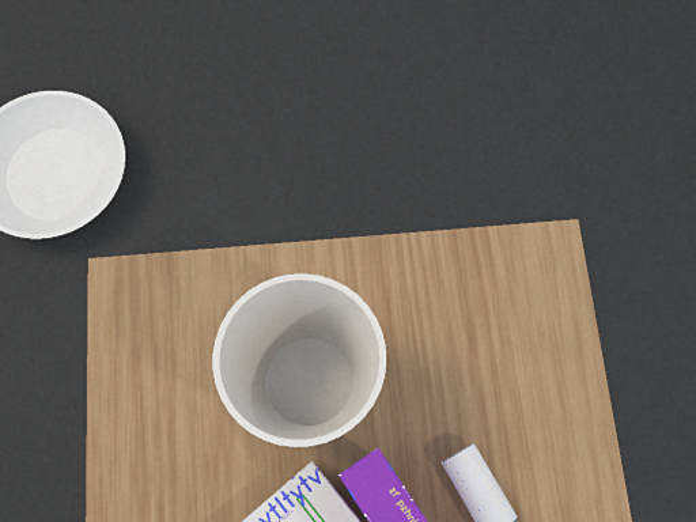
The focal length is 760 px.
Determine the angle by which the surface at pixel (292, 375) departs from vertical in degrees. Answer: 90°
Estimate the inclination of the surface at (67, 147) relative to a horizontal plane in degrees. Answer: 0°
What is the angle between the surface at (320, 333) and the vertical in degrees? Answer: 8°
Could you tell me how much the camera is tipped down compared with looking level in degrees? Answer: 74°
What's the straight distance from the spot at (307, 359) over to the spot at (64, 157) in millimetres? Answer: 200mm
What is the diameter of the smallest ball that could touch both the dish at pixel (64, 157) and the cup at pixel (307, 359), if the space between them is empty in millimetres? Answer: 125mm
